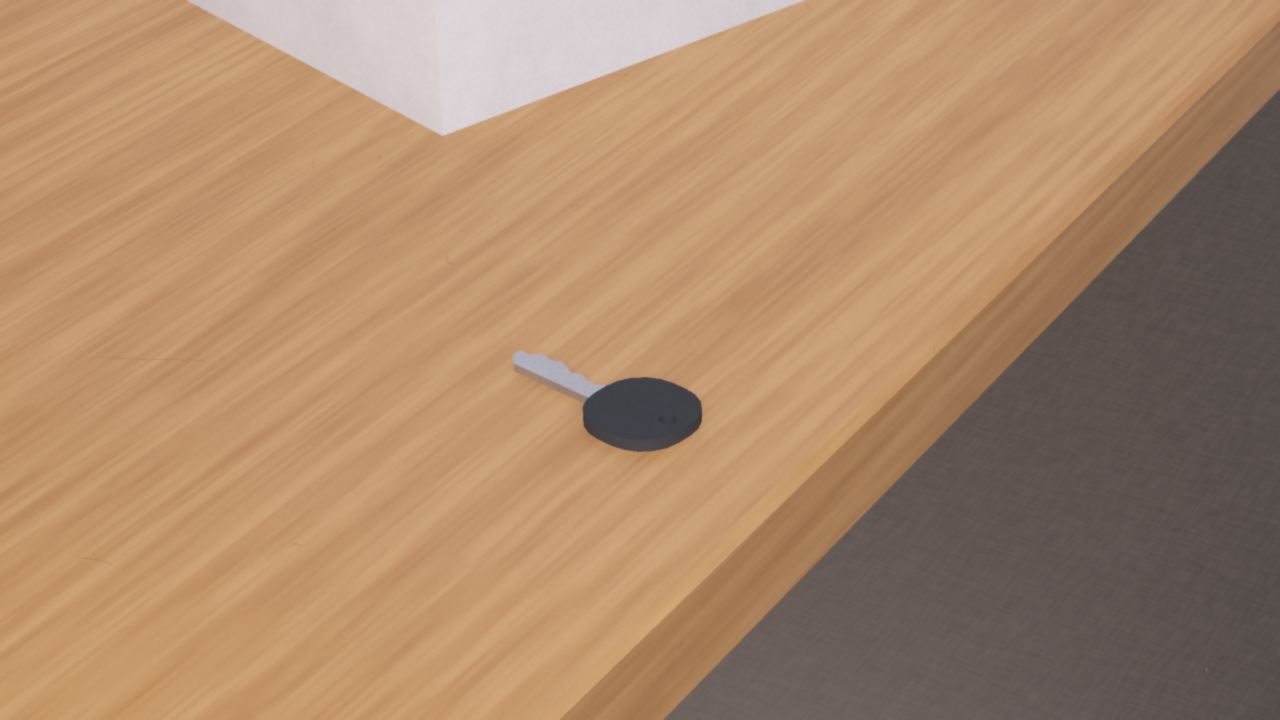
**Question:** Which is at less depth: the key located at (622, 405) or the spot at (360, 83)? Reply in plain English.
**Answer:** Looking at the key located at (622, 405) and the spot at (360, 83), what sits nearer the lens is the key located at (622, 405).

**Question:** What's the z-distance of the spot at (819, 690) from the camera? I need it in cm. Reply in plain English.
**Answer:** The range from the camera to the spot at (819, 690) is 167.0 cm.

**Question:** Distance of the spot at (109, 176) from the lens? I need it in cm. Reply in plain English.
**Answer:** Looking through the camera, the spot at (109, 176) is about 71.8 cm away.

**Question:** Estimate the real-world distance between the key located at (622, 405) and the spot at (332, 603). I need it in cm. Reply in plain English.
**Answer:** Between the key located at (622, 405) and the spot at (332, 603), the distance is 9.3 cm.

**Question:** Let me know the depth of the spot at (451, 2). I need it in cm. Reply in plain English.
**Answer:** Seen from the camera, the spot at (451, 2) lies at a depth of 72.0 cm.

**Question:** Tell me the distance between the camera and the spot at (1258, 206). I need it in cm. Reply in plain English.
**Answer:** Along the camera's viewing axis, the spot at (1258, 206) is 223.0 cm out.

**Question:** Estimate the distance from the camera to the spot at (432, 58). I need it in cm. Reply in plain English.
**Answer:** In this image, the depth of the spot at (432, 58) is roughly 72.6 cm.

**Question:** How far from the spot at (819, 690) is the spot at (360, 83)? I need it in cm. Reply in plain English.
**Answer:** The actual distance between the spot at (360, 83) and the spot at (819, 690) is close to 97.5 cm.

